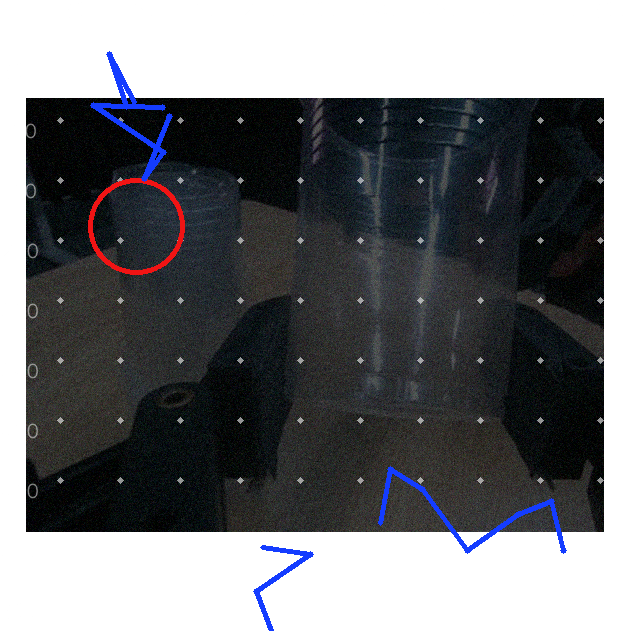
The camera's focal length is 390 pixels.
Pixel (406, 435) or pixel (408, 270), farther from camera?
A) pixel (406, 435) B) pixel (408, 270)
A
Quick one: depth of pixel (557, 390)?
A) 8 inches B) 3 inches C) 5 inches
B
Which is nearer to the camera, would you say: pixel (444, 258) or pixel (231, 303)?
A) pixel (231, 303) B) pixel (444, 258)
B
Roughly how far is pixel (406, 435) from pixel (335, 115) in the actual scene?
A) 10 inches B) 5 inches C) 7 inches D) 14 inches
A
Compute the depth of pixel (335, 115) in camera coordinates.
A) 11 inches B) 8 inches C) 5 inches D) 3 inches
D
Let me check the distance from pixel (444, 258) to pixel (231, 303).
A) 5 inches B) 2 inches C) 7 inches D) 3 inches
A
